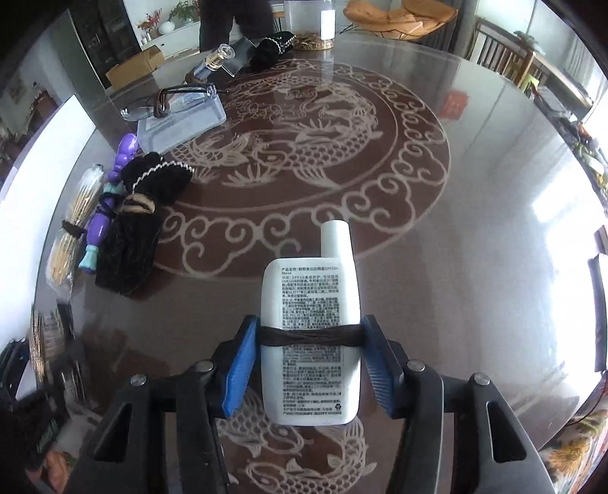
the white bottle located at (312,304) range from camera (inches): 4.3
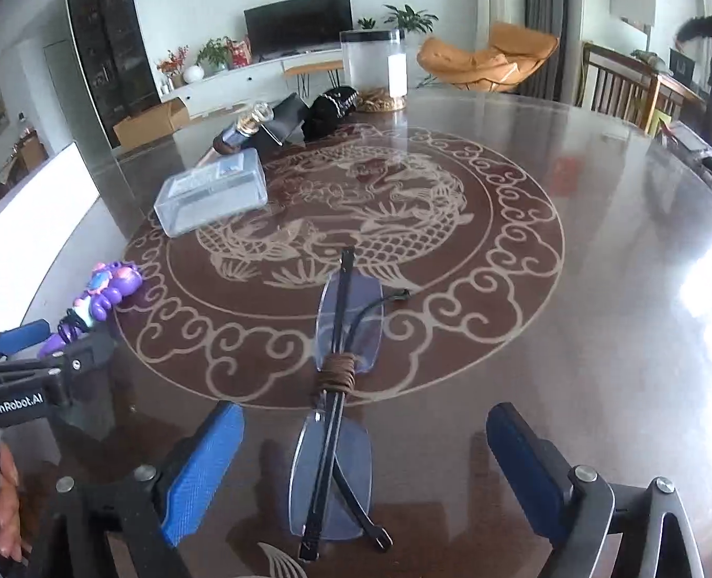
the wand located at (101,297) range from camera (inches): 6.6
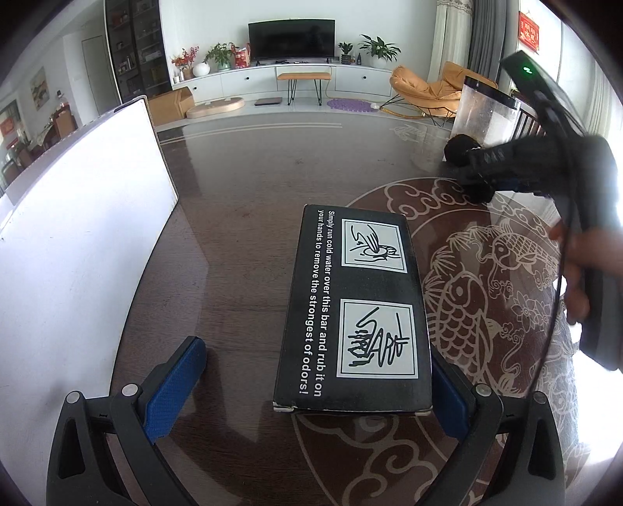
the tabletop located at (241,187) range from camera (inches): 7.1
